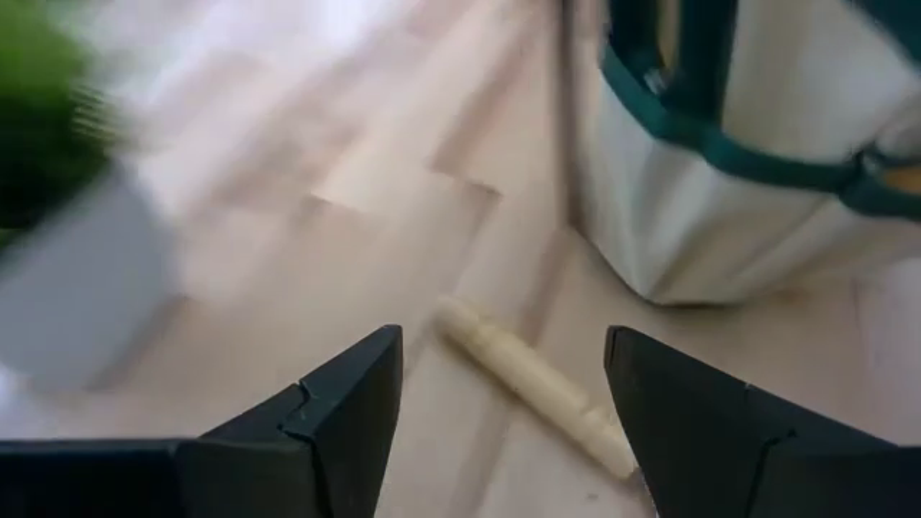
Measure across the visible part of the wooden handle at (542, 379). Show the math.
Physical size ≈ 1.7 cm
Endpoints: (525, 401), (553, 367)
Size in pixels = √((553 - 525)² + (401 - 367)²) = 44 px
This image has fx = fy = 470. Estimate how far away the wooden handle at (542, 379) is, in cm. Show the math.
Depth = focal length · physical size / size in pixels = 470 · 1.7 / 44 = 18.2 cm
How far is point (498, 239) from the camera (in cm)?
23.7
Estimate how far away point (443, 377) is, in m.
0.183
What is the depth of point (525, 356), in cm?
18.5
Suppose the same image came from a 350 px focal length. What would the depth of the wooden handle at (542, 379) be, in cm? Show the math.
Depth = focal length · physical size / size in pixels = 350 · 1.7 / 44 = 13.5 cm
